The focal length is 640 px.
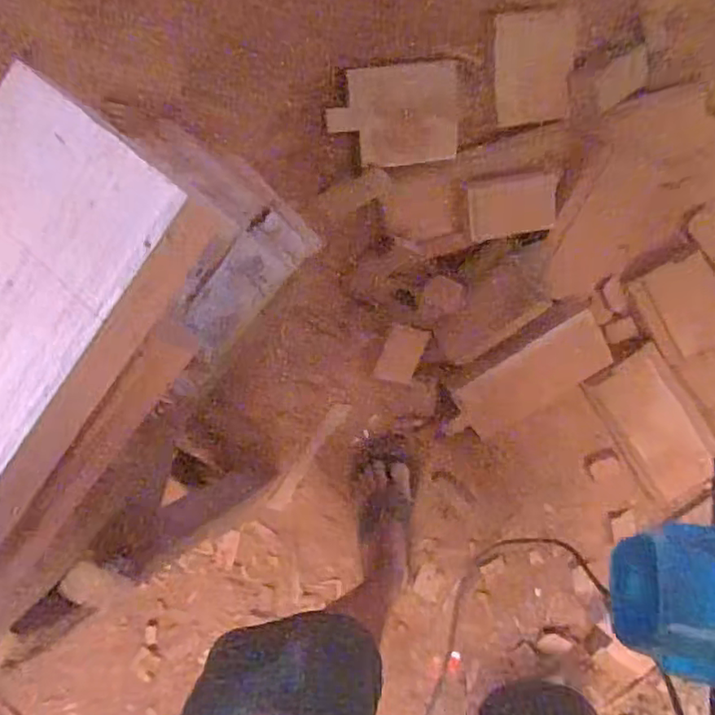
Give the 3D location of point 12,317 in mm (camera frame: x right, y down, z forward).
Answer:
(-155, -18, 286)

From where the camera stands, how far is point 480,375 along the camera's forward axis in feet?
3.306

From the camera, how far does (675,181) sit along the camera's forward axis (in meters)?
0.968

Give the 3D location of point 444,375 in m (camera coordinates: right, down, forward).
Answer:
(0.138, 0.029, 1.010)

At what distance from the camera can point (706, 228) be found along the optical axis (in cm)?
98.3

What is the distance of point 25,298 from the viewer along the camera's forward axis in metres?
0.285

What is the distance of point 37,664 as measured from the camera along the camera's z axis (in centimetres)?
127.7

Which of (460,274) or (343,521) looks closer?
(460,274)

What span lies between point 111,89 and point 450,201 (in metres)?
0.452

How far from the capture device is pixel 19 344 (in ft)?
0.931

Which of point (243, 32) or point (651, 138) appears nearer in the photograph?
point (243, 32)

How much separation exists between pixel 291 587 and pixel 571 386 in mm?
602

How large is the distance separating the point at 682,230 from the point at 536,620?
68.1cm

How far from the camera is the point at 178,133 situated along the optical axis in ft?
2.362

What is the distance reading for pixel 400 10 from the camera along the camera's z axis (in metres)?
0.788

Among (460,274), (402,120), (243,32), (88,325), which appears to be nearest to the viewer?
(88,325)

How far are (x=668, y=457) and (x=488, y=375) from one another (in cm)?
31.5

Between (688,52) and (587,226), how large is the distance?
286 mm

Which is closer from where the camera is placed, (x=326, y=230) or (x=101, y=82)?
(x=101, y=82)

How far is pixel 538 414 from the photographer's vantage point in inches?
40.18

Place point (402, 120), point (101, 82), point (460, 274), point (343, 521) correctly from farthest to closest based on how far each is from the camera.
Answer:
point (343, 521), point (460, 274), point (402, 120), point (101, 82)

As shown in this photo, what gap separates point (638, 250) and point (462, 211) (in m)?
0.285

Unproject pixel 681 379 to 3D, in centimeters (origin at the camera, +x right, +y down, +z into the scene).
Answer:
(50.9, 3.4, 99.9)
